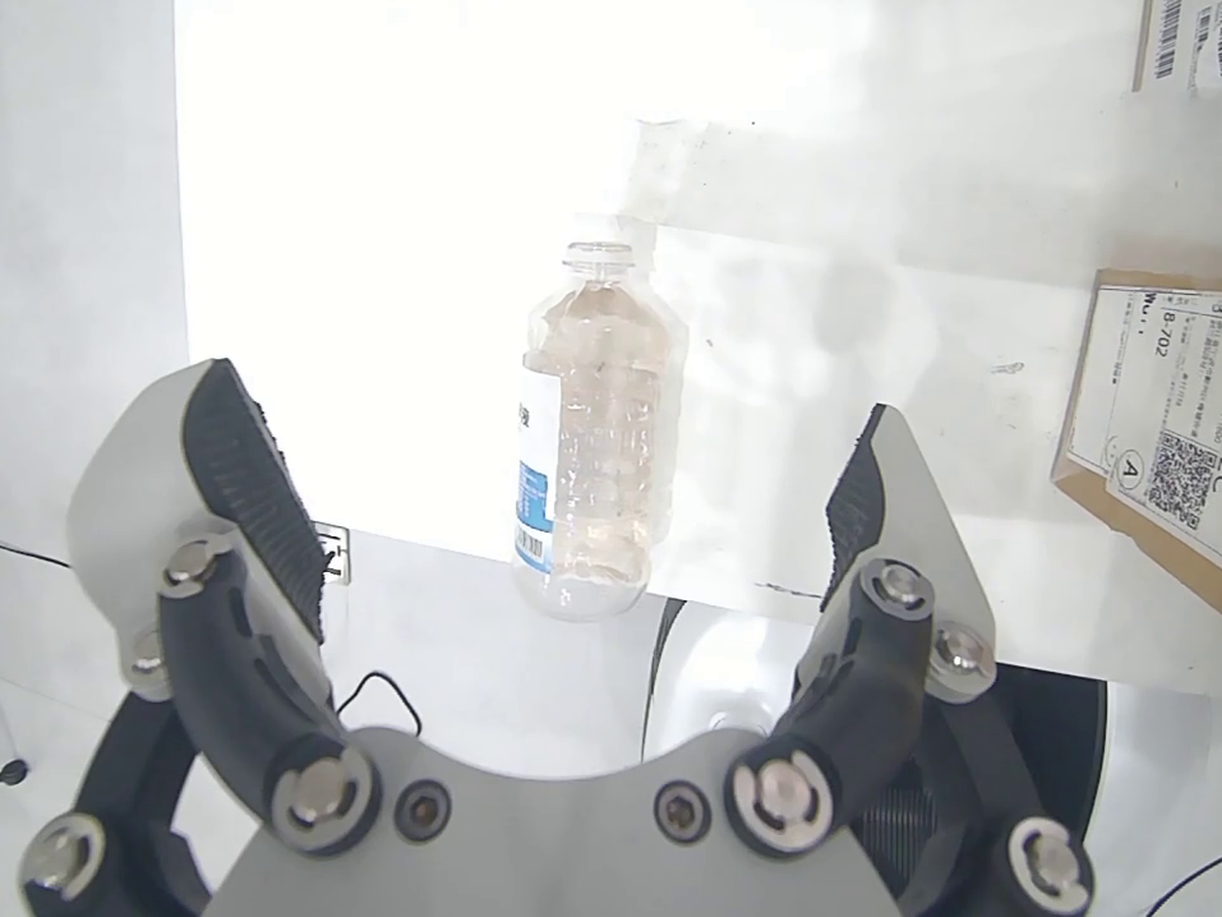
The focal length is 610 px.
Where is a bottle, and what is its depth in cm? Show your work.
Location: (600, 345)
Edge pixels: (577, 620), (606, 223)
Size in pixels = sqrt((606 - 577)^2 + (620 - 223)^2) = 398 px
Physical size: about 18.5 cm
Distance from the camera = focal length * physical size / size in pixels = 610 * 18.5 / 398 = 28.4 cm
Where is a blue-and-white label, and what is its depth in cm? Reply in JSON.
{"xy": [538, 391], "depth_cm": 25.7}
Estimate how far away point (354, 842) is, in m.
0.06
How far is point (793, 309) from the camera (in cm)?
28.2
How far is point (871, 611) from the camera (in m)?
0.08
